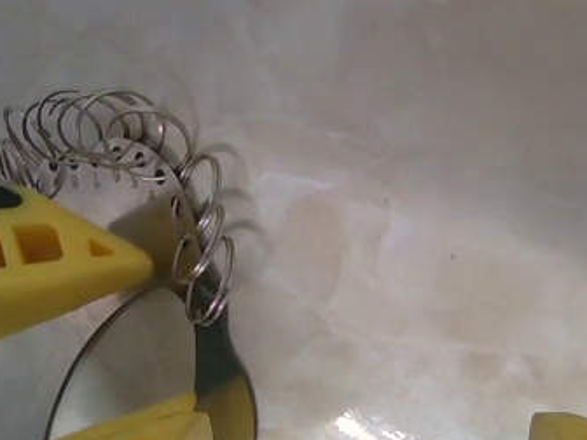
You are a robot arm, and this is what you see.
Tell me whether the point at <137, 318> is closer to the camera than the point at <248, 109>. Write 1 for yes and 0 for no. 0
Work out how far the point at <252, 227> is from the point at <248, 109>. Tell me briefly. I'd say 30 millimetres.
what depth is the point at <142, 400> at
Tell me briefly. The point at <142, 400> sits about 207 millimetres away.
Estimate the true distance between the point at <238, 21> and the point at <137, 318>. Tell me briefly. roughly 90 millimetres
